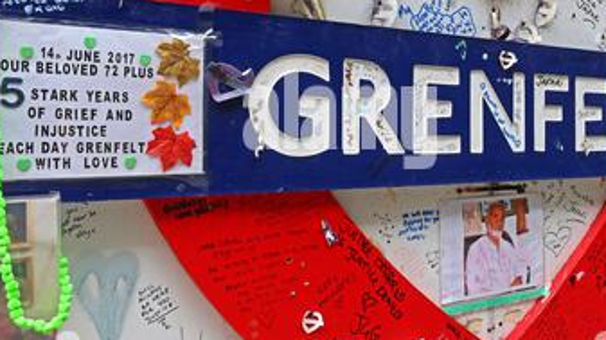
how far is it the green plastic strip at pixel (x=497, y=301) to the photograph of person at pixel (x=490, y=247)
0.11 m.
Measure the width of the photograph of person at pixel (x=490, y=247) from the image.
0.24 m.
